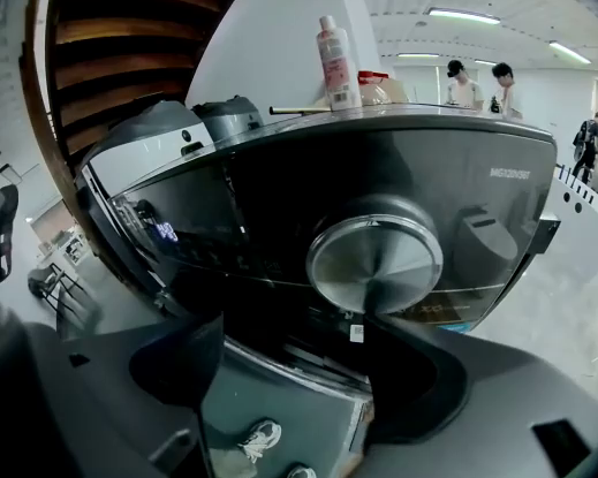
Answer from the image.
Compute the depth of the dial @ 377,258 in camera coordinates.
7.2 cm or so.

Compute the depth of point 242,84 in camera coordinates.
113.7 cm or so.

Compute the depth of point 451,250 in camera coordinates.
7.2 cm or so.

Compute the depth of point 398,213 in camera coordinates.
6.4 cm or so.

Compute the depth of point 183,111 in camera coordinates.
55.2 cm or so.

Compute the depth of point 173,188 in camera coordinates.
10.2 cm or so.

